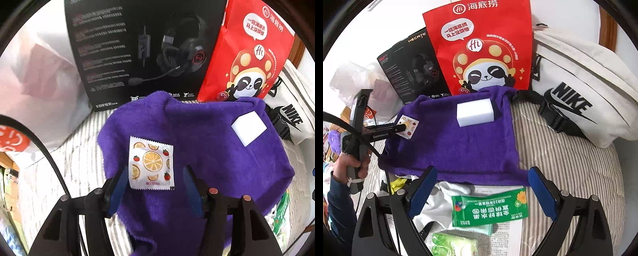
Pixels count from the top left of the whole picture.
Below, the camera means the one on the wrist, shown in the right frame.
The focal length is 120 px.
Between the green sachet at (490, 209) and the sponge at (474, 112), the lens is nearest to the green sachet.
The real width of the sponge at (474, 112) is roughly 80 mm.
